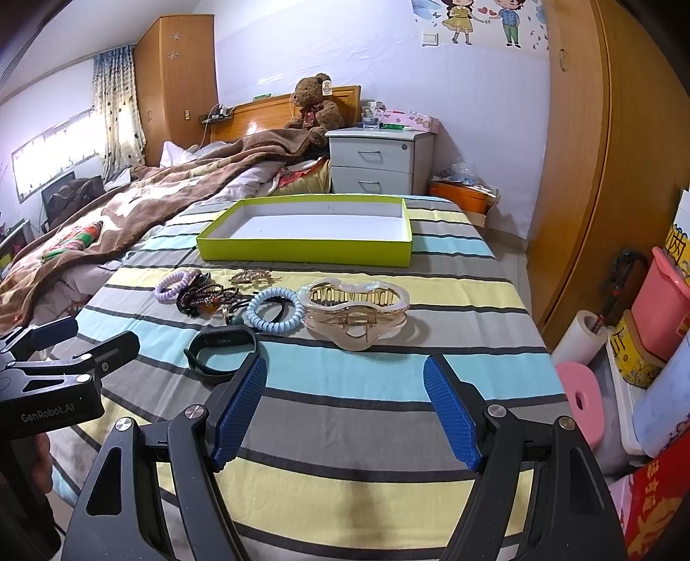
what is distance of the surface at (277, 223) to the camera
Use metres. Number only.
0.40

Does the gap between the lens and the surface at (272, 334) exceed 0.52 m? Answer yes or no.
no

If I drew a straight line from the surface at (254, 360) to the surface at (459, 171), how long would it be (metres)? Number only.
1.39

Which would the camera see as farther away: the surface at (152, 148) or the surface at (459, 171)?
surface at (152, 148)

how far away is the surface at (459, 232) from the camera in this shot
Use metres. Number only.
0.37

How far from the surface at (547, 313) is the surface at (277, 223) (metres)? Number only.
0.83

What's the camera depth reading for the surface at (547, 313) (metres)? Number only.
0.67

Please compute the straight-line distance between the surface at (459, 232) and the surface at (152, 148). Use metres. Number only.
2.77

